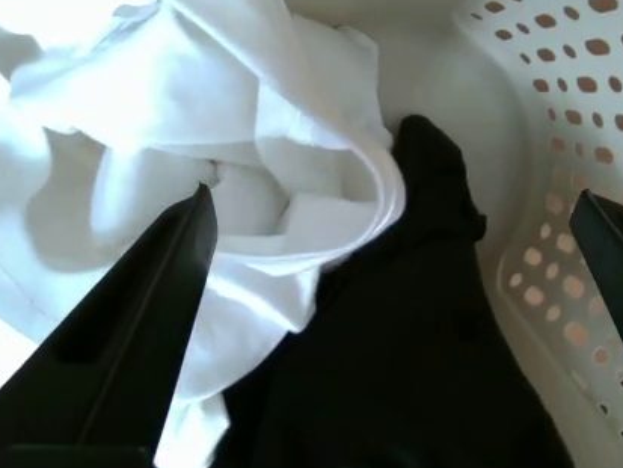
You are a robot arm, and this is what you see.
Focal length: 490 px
Along the viewing direction, how far away is the surface at (429, 171)? Roughly is fine.
43 centimeters
What's the camera's distance to the surface at (448, 461)? Roughly is fine.
25 centimeters
What is the depth value of the surface at (275, 376)? Roughly is fine.
28 centimeters
What's the depth to the surface at (398, 283)? Roughly is fine.
35 centimeters
Between the surface at (448, 461) and the surface at (610, 156), how far is it? Roughly is fine.
32 centimeters
